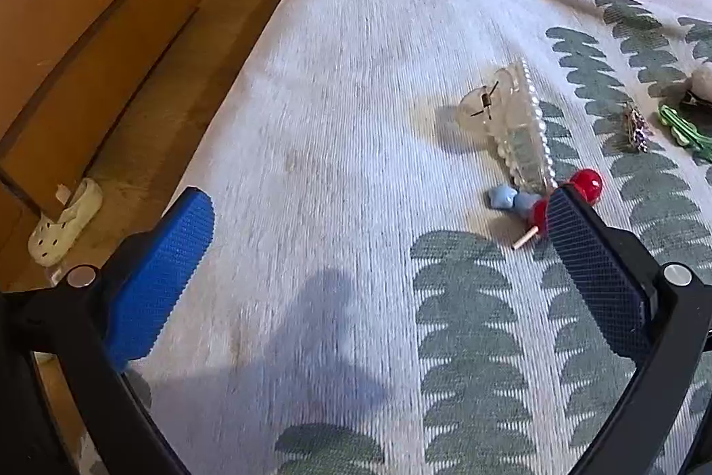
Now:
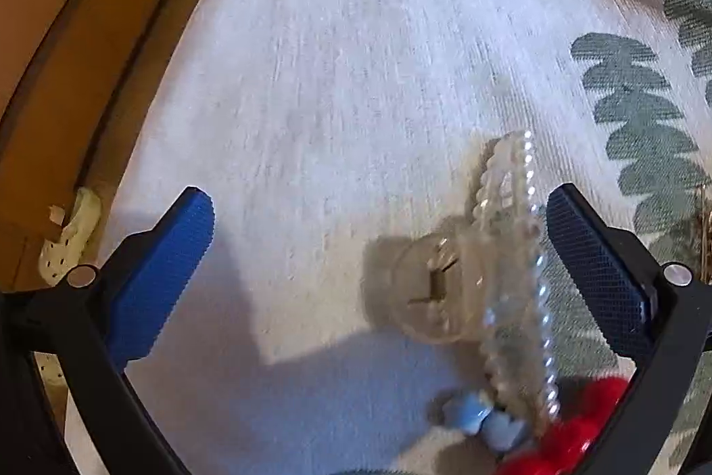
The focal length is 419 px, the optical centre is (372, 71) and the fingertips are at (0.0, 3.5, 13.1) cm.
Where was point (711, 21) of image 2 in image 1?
[633, 24]
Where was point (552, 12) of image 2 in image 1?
[534, 15]
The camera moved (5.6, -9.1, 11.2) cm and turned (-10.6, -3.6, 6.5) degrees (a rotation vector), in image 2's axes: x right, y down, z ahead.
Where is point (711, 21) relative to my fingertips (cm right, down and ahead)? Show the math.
Same point in image 1: (633, 24)
Lens distortion: too large to triangulate
Estimated depth ≈ 15.5 cm
Right of the camera ≈ 16.7 cm
Down from the camera ≈ -2.4 cm
From the fingertips = (right, down, depth) - fingertips = (16.7, -2.4, 15.5) - (0.0, 3.5, 13.1) = (16.7, -5.9, 2.4) cm
If I closed now, would that point be between the fingertips? no
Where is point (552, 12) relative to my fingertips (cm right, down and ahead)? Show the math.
Same point in image 1: (534, 15)
Lens distortion: small
Without the rotation = (534, 15) rotated by (10.6, 3.6, -6.5) degrees = (561, -91)
Disparity in y = -91 - 12 = -103 px
Pixels from centre = -91 - 71 = -162 px
Depth = (focal length · move down - pixels from centre · move ahead) / disparity = (419 · (-9.1) - (-162) · 11.2) / (-103) = (-3812.9 - (-1814.4)) / (-103) = -1998.5 / (-103) = 19.4 cm
Right of the camera ≈ 8.9 cm
Down from the camera ≈ -2.9 cm
From the fingertips = (right, down, depth) - fingertips = (8.9, -2.9, 19.4) - (0.0, 3.5, 13.1) = (8.9, -6.4, 6.3) cm
If I closed now, would that point be between the fingertips? no
